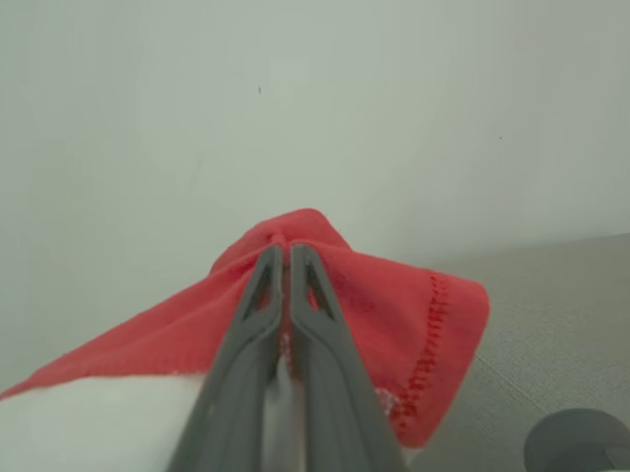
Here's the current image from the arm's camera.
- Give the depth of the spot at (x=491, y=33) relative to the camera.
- 29.5 in
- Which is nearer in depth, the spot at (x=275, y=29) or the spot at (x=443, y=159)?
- the spot at (x=275, y=29)
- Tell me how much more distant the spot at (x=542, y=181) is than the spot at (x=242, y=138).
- 16.2 in
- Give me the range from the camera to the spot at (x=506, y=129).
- 34.5 in
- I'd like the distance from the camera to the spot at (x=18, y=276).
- 20.2 in
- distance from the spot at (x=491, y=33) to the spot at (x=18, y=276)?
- 34.2 in
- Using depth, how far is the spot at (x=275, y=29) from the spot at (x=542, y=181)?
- 30.3 in
